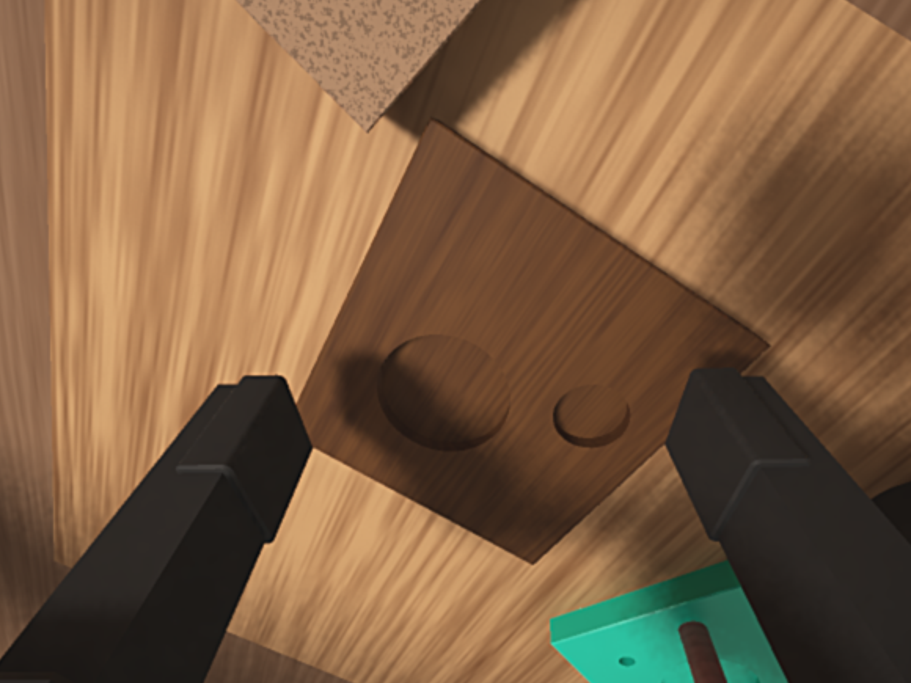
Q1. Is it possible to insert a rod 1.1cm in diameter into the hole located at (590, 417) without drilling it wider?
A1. yep

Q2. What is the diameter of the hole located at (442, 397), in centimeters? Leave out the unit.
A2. 4.2

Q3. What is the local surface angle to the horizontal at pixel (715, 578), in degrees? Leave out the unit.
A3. 90

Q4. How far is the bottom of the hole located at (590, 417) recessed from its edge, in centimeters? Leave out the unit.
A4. 0.5

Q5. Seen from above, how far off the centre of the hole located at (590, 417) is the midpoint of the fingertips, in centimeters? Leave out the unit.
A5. 3.2

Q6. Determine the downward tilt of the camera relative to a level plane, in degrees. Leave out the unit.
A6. 64

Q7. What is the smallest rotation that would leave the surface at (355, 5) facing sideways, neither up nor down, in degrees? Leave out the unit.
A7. 70

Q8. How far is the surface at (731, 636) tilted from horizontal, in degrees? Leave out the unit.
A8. 0

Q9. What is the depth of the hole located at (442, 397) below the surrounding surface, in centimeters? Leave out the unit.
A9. 0.5

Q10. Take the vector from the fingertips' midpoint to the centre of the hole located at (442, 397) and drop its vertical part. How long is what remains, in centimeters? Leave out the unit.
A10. 1.9

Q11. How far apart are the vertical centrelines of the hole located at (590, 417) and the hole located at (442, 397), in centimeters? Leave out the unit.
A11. 4.5

